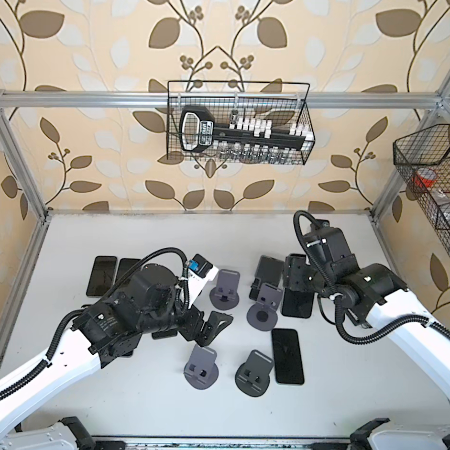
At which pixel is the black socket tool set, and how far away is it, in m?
(199, 131), 0.862 m
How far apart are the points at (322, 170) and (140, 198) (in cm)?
60.6
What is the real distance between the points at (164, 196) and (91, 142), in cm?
30.2
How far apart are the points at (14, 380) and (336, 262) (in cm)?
50.5
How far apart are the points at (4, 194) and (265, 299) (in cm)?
82.2
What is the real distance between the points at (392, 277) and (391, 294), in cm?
3.5
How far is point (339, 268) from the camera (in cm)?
58.1
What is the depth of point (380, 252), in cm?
113.0
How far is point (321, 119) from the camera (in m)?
0.990
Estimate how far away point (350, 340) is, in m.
0.487
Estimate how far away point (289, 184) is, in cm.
118.0
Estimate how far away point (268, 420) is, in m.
0.824
